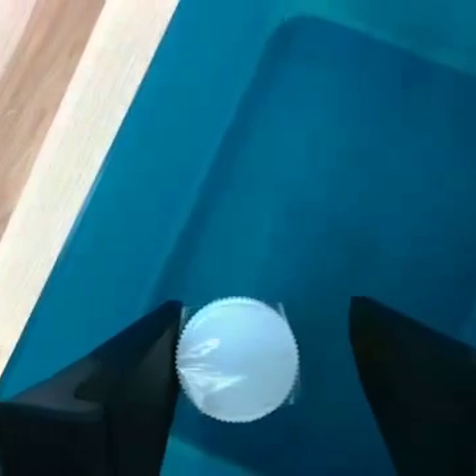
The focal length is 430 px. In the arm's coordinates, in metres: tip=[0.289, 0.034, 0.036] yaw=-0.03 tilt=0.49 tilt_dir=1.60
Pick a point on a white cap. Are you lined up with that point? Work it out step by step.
White cap: pixel (237, 360)
Spot straight below the gripper: (264, 316)
Gap right in the picture ≈ -0.007 m
Gap up in the picture ≈ -0.008 m
Picture right, in the arm's axes = (cos(yaw), sin(yaw)) = (cos(-0.03), sin(-0.03)) = (1.000, -0.030)
Picture up, in the arm's axes = (-sin(yaw), cos(yaw)) = (0.030, 1.000)
Move = gap right × picture right + gap up × picture up = -0.007 × (1.000, -0.030) + (-0.008) × (0.030, 1.000) = (-0.007, -0.008) m
Goal = tip + move = (0.289, 0.034) + (-0.007, -0.008) = (0.282, 0.026) m
Length of the move = √((-0.007)² + (-0.008)²) = 0.011 m
Lined up (within 0.02 m)? 0.011 < 0.02, so yes
